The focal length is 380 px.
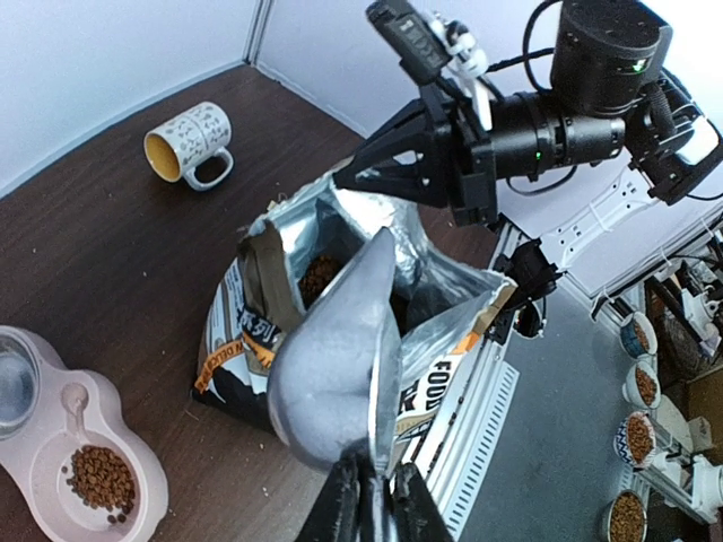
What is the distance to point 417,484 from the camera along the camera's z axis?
7.4 centimetres

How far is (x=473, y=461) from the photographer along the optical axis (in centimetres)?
48.8

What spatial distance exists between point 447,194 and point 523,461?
46.9cm

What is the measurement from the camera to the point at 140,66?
52.6cm

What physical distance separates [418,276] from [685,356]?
1550mm

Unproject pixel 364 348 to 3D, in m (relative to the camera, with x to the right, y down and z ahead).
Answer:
(-0.002, 0.017, 0.099)

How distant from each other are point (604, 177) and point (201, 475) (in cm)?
82.5

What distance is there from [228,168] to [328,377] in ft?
1.809

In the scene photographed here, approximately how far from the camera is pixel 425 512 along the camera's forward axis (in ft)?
0.214

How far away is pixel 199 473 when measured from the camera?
35.7 cm

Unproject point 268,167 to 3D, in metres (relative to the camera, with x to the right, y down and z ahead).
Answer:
(-0.177, -0.196, 0.616)

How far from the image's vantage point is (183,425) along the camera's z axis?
0.376 meters

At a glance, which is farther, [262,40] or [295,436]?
[262,40]

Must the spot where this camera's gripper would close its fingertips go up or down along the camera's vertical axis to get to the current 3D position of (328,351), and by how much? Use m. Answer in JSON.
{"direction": "up", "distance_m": 0.034}

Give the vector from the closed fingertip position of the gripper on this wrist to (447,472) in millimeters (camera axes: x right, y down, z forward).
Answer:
(102, 205, 373)

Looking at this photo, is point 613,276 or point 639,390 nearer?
point 639,390

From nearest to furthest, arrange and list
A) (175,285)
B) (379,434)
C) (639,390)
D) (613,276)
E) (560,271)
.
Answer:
(379,434)
(175,285)
(560,271)
(639,390)
(613,276)

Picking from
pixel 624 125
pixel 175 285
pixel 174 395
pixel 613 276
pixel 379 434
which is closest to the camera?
pixel 379 434

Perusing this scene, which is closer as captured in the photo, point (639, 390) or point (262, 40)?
point (639, 390)

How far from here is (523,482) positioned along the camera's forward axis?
0.496 metres

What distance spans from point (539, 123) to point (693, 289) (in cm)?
133.1

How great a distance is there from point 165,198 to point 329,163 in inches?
11.95

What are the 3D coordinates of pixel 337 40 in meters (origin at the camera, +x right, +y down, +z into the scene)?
(-0.073, -0.508, 0.687)

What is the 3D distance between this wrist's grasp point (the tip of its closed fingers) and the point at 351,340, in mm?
39

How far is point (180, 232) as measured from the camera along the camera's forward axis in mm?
493

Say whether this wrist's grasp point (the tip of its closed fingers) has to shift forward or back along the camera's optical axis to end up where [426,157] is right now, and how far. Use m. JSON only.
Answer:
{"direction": "forward", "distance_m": 0.134}

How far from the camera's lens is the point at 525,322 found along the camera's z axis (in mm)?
664
